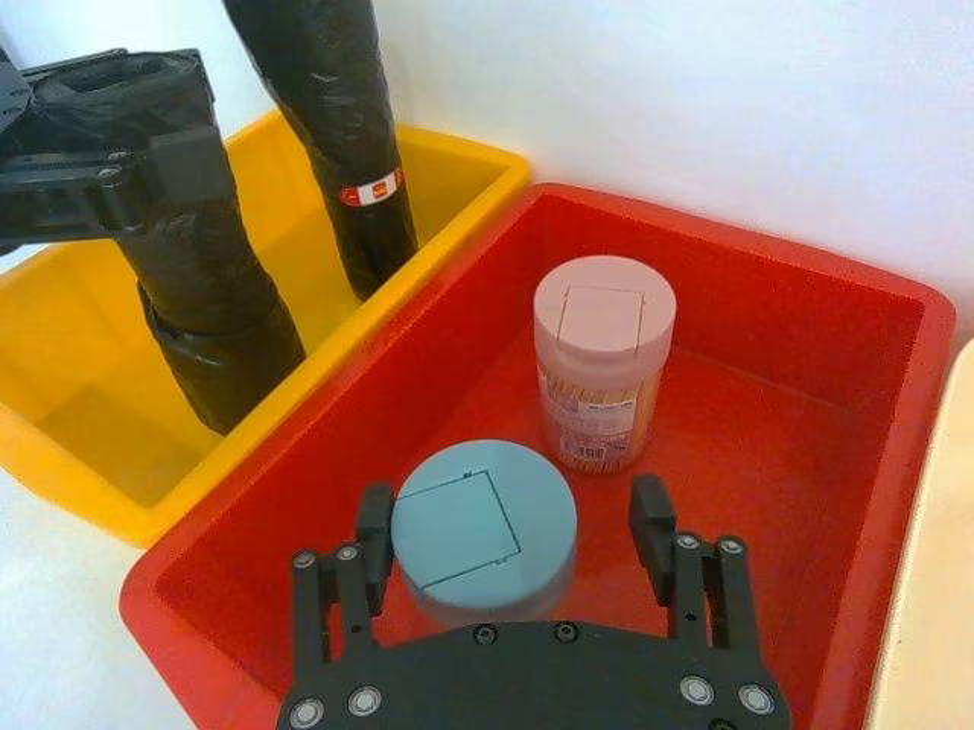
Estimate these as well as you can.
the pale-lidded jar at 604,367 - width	1.8 inches
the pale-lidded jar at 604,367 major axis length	3.5 inches
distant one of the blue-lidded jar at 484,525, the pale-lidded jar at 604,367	the pale-lidded jar
